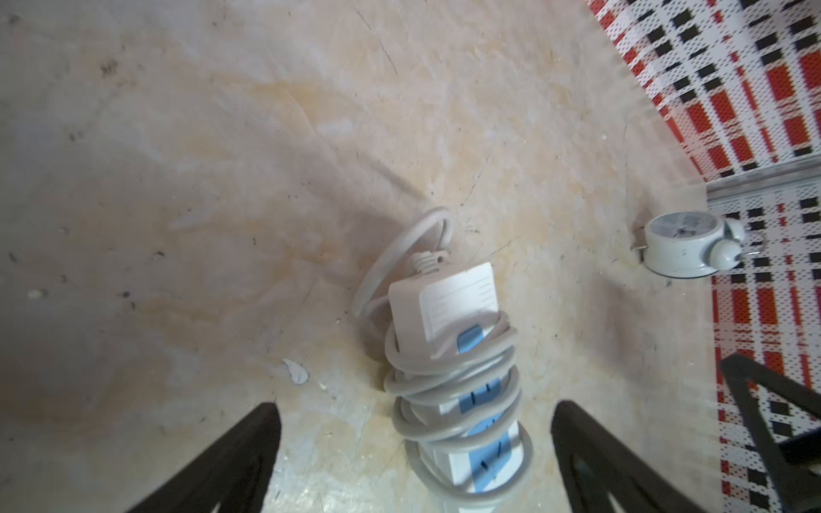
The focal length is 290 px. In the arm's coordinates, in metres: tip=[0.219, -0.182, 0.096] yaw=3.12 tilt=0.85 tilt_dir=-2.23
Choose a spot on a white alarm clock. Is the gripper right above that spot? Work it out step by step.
White alarm clock: at (694, 241)
Going straight down, the gripper lands at: (330, 371)
Offset right in the image ≈ 0.403 m
Offset up in the image ≈ 0.106 m
Image right, in the arm's axes = (cos(yaw), sin(yaw)) = (cos(3.12), sin(3.12)) = (-1.000, 0.022)
Image up, in the arm's axes = (-sin(yaw), cos(yaw)) = (-0.022, -1.000)
Move = offset right × image right + offset up × image up = 0.403 × (-1.000, 0.022) + 0.106 × (-0.022, -1.000) = (-0.405, -0.097) m
Target = tip + move = (0.219, -0.182) + (-0.405, -0.097) = (-0.186, -0.279) m
Distance to move = √((-0.405)² + (-0.097)²) = 0.416 m
Lined up (within 0.02 m)? 0.416 ≥ 0.02, so no
